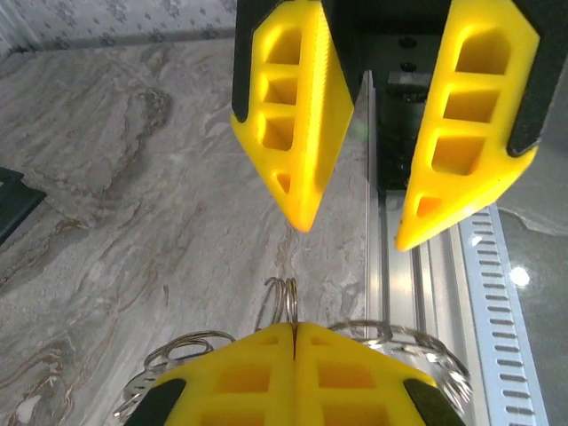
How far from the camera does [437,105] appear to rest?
0.272 feet

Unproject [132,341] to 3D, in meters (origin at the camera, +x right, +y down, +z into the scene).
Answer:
(-0.147, 0.120, 0.326)

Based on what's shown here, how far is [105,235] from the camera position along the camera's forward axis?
40.1 centimetres

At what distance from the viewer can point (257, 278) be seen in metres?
0.345

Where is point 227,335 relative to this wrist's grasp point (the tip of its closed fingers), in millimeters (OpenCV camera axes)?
(-56, 74, 218)

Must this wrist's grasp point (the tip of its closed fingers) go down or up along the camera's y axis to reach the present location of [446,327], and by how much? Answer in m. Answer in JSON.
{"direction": "down", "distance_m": 0.062}

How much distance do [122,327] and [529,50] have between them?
366 mm

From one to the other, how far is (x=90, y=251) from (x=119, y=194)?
0.263ft

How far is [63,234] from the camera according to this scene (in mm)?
410

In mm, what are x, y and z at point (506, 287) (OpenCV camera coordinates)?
(194, 66, 306)

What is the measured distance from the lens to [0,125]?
55.7 cm

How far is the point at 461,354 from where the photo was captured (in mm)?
282

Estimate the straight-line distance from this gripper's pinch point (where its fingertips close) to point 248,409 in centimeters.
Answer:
3.6

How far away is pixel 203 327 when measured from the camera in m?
0.323

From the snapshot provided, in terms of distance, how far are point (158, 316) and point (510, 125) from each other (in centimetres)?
33.4

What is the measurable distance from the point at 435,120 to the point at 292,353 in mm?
63

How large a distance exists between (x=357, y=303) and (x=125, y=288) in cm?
23.5

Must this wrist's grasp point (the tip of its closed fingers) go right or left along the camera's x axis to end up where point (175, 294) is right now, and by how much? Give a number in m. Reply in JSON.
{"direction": "left", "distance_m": 0.114}

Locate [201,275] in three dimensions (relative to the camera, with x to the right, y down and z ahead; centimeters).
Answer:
(-8.9, 6.3, 35.5)

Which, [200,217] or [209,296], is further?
[200,217]

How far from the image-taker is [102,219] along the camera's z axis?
0.415 metres

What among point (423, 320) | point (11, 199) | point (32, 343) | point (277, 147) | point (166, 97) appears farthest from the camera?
point (166, 97)

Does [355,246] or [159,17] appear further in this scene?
[159,17]

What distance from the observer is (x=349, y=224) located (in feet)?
1.199

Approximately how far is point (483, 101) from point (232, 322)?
29.0 cm

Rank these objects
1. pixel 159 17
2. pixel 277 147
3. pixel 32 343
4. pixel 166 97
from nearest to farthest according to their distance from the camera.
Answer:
pixel 277 147
pixel 32 343
pixel 166 97
pixel 159 17

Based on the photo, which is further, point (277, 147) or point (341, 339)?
point (277, 147)
